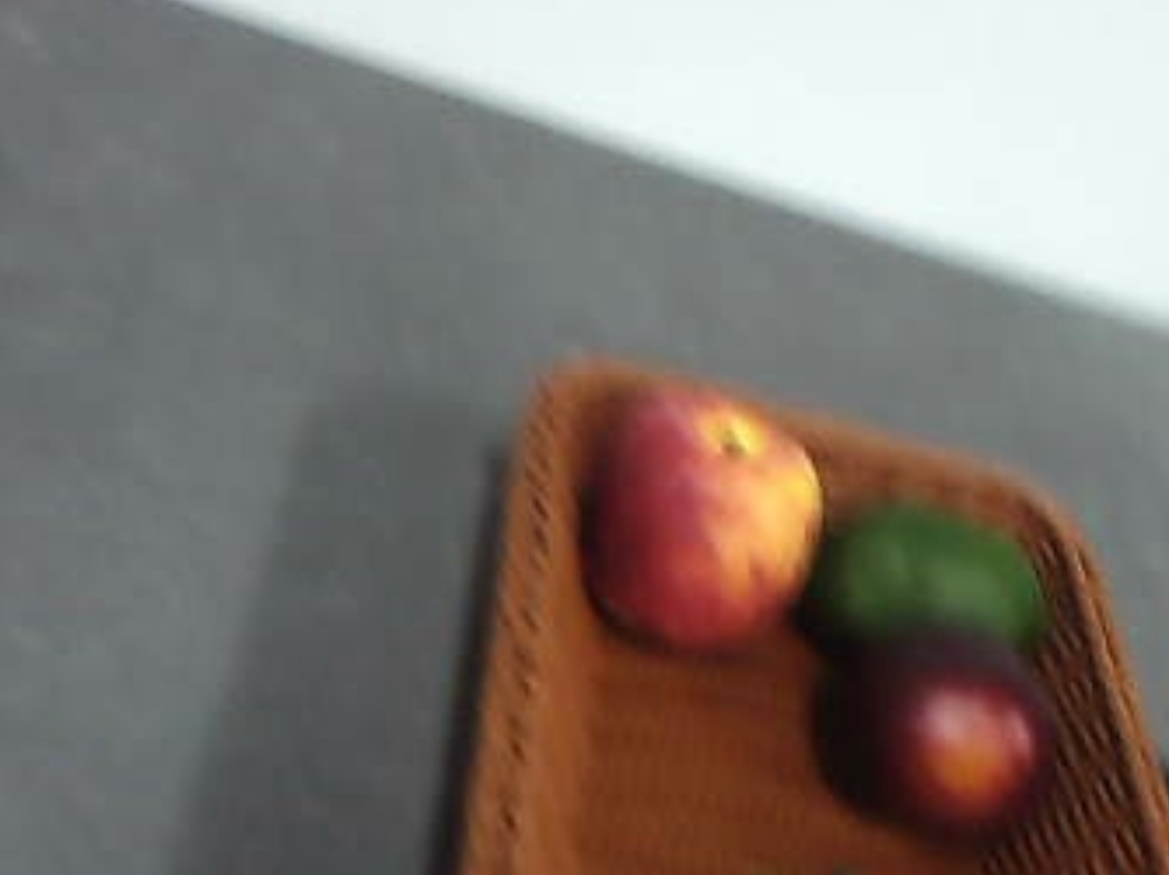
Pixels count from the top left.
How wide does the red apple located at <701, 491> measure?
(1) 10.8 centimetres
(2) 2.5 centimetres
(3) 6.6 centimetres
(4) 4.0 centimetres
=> (3) 6.6 centimetres
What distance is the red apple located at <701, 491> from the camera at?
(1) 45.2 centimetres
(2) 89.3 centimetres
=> (1) 45.2 centimetres
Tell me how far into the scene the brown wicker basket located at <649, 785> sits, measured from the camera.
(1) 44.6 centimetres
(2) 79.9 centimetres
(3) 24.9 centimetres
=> (1) 44.6 centimetres
